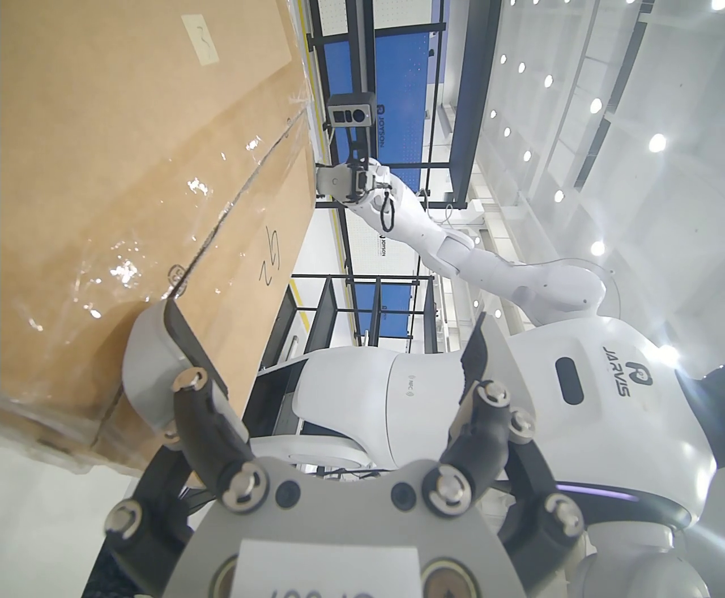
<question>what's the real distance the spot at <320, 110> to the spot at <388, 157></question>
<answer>About 82.4cm</answer>
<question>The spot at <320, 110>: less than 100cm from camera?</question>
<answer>No</answer>
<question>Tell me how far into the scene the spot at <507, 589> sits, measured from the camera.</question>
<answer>About 4.2cm</answer>
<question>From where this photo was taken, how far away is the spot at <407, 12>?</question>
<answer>About 197.0cm</answer>
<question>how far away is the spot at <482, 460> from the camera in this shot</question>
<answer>About 6.1cm</answer>
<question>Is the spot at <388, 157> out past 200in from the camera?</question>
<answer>No</answer>
